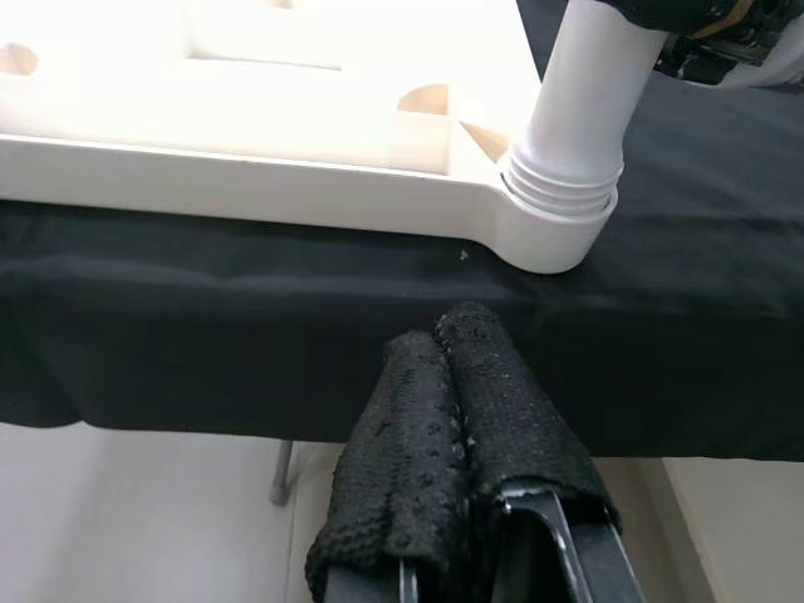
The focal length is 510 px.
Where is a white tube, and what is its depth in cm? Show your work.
Pixel: (562, 168)
Edge pixels: (530, 120), (620, 155)
Apparent size = sqrt((620 - 530)^2 + (155 - 120)^2) = 97 px
Actual size: about 4.4 cm
Distance = focal length * actual size / apparent size = 510 * 4.4 / 97 = 23.1 cm
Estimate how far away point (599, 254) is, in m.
0.267
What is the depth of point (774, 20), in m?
0.170
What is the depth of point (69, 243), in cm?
25.3
